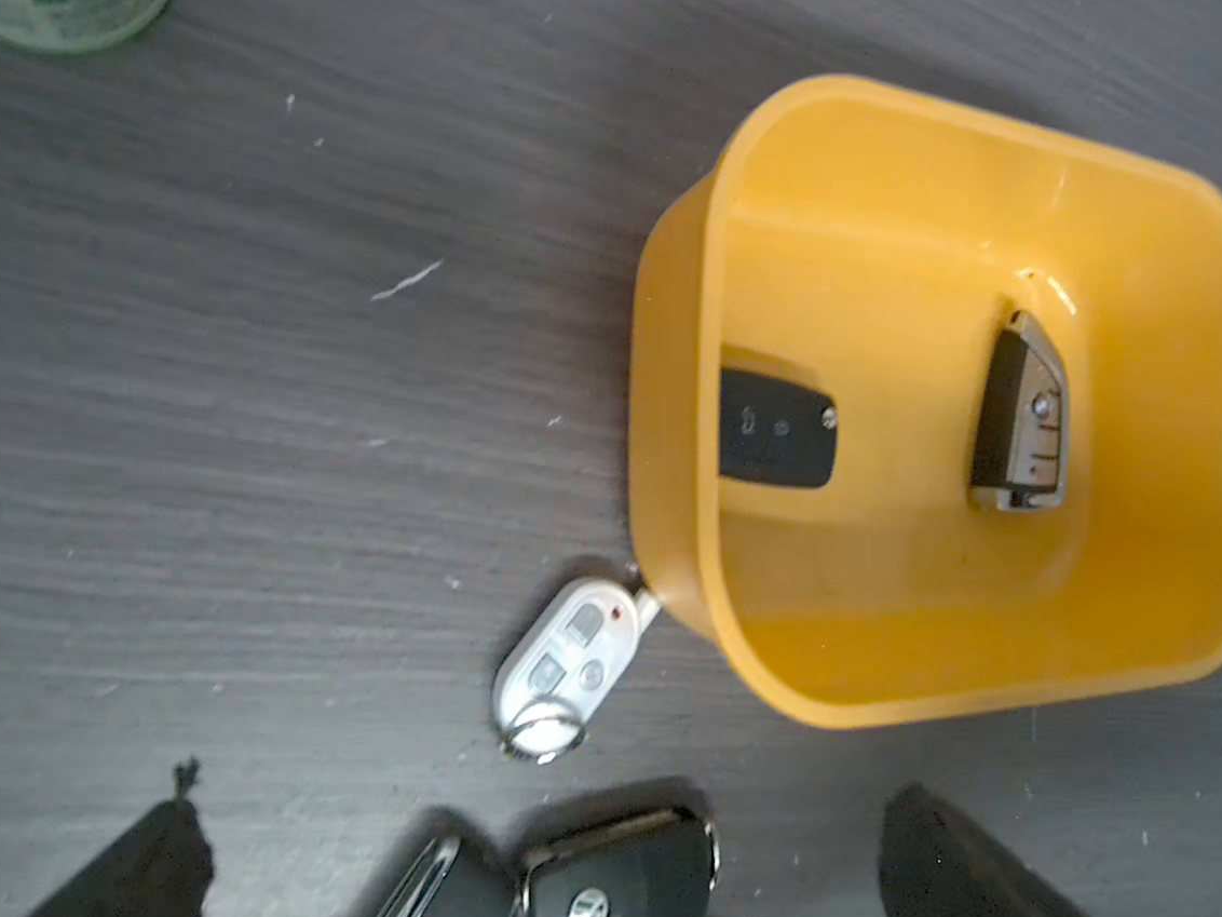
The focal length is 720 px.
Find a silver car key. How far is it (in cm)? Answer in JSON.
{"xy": [558, 675], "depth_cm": 21.8}
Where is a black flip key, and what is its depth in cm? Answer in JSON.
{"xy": [616, 881], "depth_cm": 22.0}
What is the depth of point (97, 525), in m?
0.187
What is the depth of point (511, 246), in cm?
23.0
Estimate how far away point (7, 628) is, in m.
0.180
